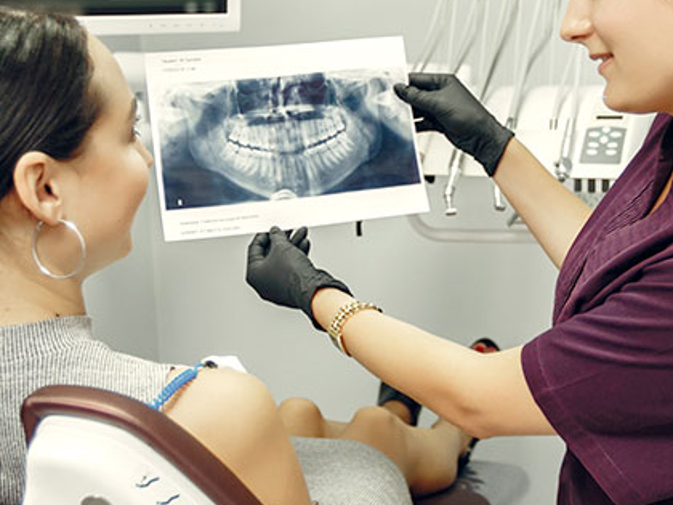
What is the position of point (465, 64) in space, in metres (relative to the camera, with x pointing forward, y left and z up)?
(2.08, -0.27, 0.39)

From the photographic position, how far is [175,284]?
2.60 meters

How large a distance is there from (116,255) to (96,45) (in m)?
0.24

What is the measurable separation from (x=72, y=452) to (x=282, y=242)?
2.49ft

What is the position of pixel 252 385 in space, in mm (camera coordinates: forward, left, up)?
(972, 78, -123)

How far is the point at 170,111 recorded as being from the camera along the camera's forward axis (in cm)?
156

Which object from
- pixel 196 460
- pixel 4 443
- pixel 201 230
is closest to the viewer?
pixel 196 460

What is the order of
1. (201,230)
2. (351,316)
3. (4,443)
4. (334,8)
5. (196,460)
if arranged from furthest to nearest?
(334,8)
(201,230)
(351,316)
(4,443)
(196,460)

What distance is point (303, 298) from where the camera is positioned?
4.48ft

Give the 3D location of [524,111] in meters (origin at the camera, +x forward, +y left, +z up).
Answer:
(1.76, -0.33, 0.25)

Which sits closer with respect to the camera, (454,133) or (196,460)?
(196,460)

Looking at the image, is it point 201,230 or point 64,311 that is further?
point 201,230

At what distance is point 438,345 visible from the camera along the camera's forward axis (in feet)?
3.93

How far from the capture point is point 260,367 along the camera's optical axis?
2587 mm

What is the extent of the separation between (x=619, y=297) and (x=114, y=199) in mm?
547

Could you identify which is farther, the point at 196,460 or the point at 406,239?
the point at 406,239

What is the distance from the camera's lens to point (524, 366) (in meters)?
1.08

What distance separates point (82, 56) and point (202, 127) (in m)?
0.51

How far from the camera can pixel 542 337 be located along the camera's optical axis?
1.09 m

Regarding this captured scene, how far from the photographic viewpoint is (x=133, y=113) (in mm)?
1180

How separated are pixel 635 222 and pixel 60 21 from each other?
2.35 ft

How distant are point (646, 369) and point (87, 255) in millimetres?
598

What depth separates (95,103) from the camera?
1.08 m
